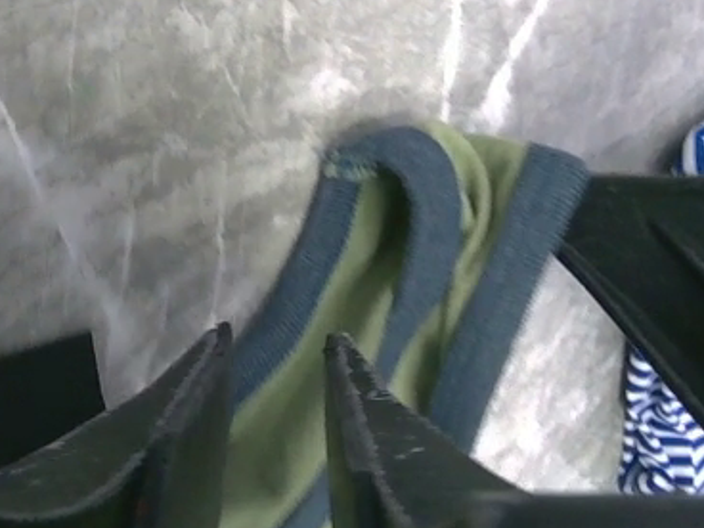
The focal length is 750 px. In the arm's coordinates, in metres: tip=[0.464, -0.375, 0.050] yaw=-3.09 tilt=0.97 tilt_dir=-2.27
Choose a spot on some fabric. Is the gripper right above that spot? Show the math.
Fabric: pixel (435, 224)
Going straight down, the gripper lands at: (192, 316)
Offset right in the image ≈ 0.058 m
Offset up in the image ≈ 0.017 m
Image right, in the arm's axes = (cos(yaw), sin(yaw)) = (cos(-3.09), sin(-3.09)) = (-0.999, -0.052)
Image up, in the arm's axes = (-sin(yaw), cos(yaw)) = (0.052, -0.999)
Move = offset right × image right + offset up × image up = 0.058 × (-0.999, -0.052) + 0.017 × (0.052, -0.999) = (-0.057, -0.020) m
Target = tip + move = (0.464, -0.375) + (-0.057, -0.020) = (0.407, -0.395) m
Length of the move = √((-0.057)² + (-0.020)²) = 0.060 m
Lined up (within 0.02 m)? 0.060 ≥ 0.02, so no
